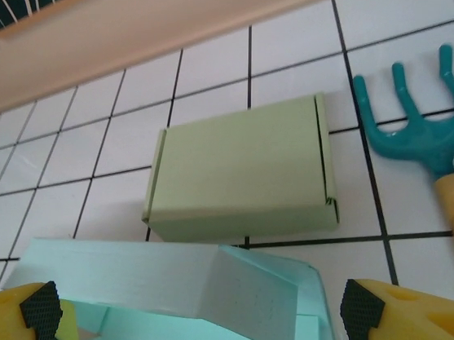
Operator: Tell me the distance from the camera to the small teal rake at (413, 116). (Unit: millimeters) Reply in plain English.
Robot: The small teal rake at (413, 116) sits about 251 mm away.
Operator: left or right for the small teal rake at (413, 116)
Reply in plain English.
Robot: Going by the photo, right.
Operator: How far in front of the end effector tip, along its axis, is the closed light green box at (242, 177) (millimeters)? Reply in plain English.
Robot: About 158 mm, forward only.
